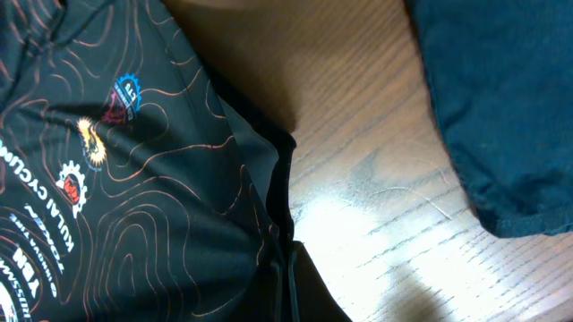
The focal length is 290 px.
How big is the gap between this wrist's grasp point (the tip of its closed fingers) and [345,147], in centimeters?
14.5

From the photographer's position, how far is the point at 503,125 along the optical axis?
0.624 feet

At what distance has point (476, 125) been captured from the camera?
193 millimetres

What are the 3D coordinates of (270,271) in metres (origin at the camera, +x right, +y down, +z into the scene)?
(-0.003, 0.029, 0.075)

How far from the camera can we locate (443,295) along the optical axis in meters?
0.237

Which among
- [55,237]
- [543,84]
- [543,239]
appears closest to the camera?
[543,84]

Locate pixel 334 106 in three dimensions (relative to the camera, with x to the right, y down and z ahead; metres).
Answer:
(0.038, -0.040, 0.219)

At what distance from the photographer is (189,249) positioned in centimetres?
23.0

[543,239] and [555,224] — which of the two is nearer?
[555,224]

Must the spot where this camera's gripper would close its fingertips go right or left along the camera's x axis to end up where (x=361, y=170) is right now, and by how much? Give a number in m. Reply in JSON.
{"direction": "right", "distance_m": 0.060}

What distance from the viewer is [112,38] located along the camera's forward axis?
0.231 metres

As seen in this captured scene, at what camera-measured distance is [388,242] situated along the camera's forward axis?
23.5 centimetres

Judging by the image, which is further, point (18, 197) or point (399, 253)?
point (18, 197)

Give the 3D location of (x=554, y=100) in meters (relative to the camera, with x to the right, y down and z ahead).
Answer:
(0.171, -0.037, 0.182)

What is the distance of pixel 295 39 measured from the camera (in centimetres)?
21.4

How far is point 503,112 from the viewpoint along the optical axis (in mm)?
188

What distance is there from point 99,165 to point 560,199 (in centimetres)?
34.1

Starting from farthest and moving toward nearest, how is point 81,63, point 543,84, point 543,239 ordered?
point 81,63 > point 543,239 > point 543,84

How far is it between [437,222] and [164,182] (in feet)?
0.707

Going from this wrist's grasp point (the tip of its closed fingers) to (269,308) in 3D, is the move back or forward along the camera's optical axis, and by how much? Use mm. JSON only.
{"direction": "back", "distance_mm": 35}

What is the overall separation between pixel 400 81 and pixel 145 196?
21.5 centimetres

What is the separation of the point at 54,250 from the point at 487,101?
1.253 ft

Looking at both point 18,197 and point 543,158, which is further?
point 18,197

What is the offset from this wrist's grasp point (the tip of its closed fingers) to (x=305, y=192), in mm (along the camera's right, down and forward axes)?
(18, -8, 143)

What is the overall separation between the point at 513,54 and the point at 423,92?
0.177 ft

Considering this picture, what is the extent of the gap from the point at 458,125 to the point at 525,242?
0.109 m

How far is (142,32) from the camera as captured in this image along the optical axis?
0.731ft
